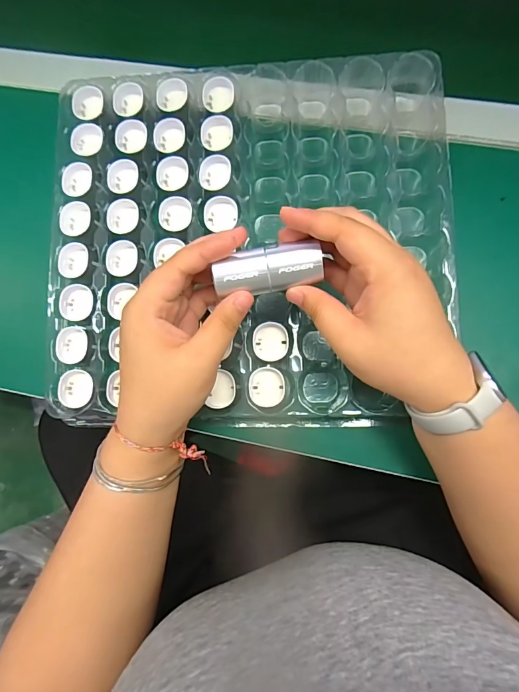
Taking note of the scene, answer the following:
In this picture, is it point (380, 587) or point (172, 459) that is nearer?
point (380, 587)

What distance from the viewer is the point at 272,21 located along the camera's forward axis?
1363 mm

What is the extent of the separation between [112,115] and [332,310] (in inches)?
10.79

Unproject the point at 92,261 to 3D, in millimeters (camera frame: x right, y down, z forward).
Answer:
(-140, -70, 325)

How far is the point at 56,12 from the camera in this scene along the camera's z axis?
1.21 m

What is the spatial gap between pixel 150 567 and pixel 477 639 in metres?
0.20

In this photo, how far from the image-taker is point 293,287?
25.6cm

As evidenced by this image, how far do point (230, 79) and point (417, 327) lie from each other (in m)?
0.27

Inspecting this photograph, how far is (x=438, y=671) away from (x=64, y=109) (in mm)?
462

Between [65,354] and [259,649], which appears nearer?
[259,649]

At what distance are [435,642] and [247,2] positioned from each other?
1.71 meters

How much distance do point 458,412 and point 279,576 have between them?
149 millimetres

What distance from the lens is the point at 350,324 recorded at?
0.752ft

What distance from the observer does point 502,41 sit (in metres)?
1.13

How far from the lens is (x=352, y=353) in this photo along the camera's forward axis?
0.753ft

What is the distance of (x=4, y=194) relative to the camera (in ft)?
1.41

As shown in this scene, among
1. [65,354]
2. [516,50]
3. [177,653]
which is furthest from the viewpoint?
[516,50]

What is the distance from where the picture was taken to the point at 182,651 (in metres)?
0.21

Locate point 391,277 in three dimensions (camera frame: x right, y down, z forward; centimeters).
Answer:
(7.3, -3.8, 21.4)

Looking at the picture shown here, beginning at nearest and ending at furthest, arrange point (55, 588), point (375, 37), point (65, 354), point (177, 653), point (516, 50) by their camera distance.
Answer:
point (177, 653), point (55, 588), point (65, 354), point (516, 50), point (375, 37)

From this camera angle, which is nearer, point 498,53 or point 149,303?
point 149,303

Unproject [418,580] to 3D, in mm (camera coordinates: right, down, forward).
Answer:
(90, 132, 218)

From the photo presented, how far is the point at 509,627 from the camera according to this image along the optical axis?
202 mm
